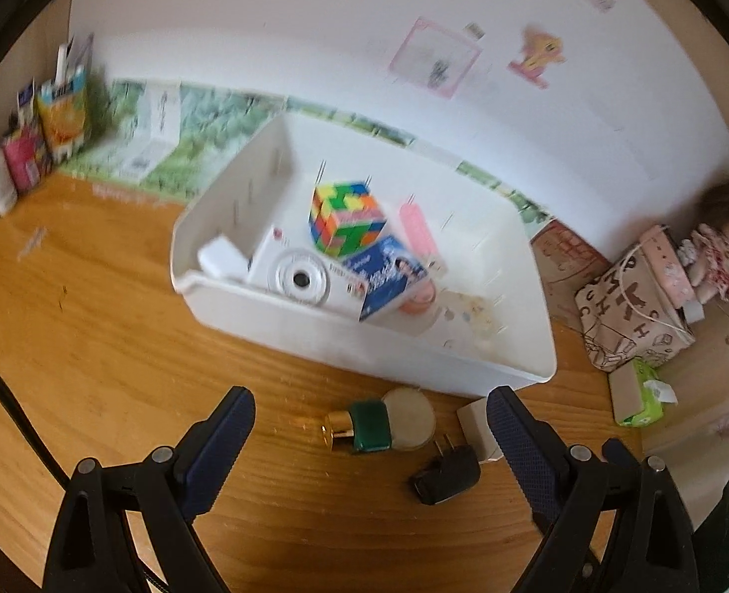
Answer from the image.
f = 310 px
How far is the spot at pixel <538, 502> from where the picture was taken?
57 millimeters
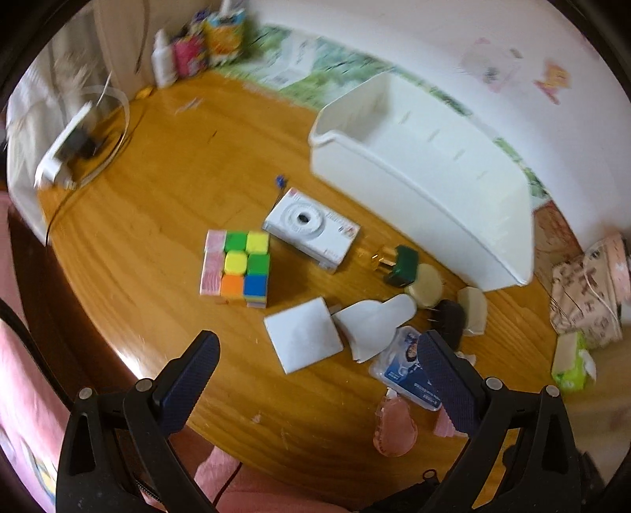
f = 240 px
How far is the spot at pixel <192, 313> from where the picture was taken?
215 millimeters
